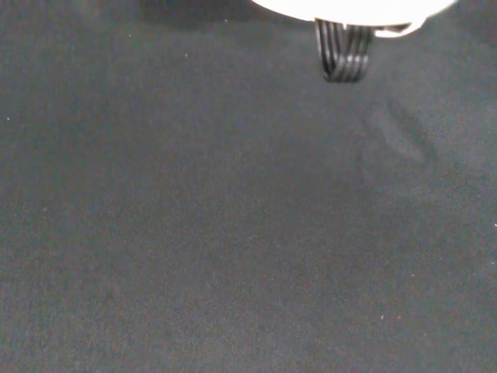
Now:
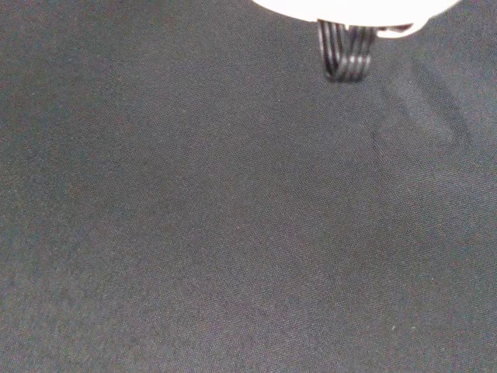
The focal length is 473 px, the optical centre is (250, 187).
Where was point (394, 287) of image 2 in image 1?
[381, 283]
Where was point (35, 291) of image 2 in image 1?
[86, 294]
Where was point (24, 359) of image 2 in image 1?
[78, 351]
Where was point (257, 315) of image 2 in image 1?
[268, 310]
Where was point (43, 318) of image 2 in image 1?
[93, 317]
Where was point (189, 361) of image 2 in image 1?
[213, 350]
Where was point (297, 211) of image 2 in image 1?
[298, 223]
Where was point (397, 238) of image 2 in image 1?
[381, 242]
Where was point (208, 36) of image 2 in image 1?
[221, 85]
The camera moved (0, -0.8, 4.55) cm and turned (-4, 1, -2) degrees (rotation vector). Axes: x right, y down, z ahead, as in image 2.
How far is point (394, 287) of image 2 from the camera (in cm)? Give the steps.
Same point in image 1: (381, 283)
Lens distortion: small
With the camera's turn undone = (381, 283) rotated by (4, -1, 2) degrees = (368, 253)
Disparity in y = 253 − 287 = -34 px
Pixels from centre = 253 − 187 = 66 px
Depth = (focal length × move down − pixels from centre × move ahead) / disparity = (473 × (-0.8) − 66 × 4.55) / (-34) = (-378.4 − 300.3) / (-34) = -678.7 / (-34) = 20.0 cm
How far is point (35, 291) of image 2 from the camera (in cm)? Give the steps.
Same point in image 1: (86, 294)
Lens distortion: small
With the camera's turn undone = (86, 294) rotated by (4, -1, 2) degrees = (76, 254)
Disparity in x = 76 − 35 = 41 px
Pixels from centre = 76 − 250 = -174 px
Depth = (focal length × move right − pixels from centre × move ahead) / disparity = (473 × 0 − (-174) × 4.55) / 41 = (0 − (-791.7)) / 41 = 791.7 / 41 = 19.3 cm
